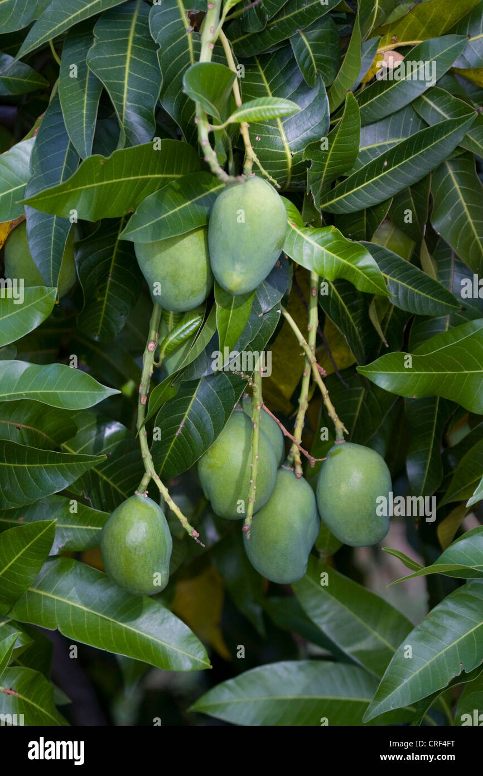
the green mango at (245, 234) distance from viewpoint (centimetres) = 79
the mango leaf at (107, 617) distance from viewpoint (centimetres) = 96
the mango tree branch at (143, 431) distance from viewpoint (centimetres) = 90
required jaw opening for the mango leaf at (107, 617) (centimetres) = 6
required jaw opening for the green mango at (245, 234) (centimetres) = 6
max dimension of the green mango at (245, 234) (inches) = 4
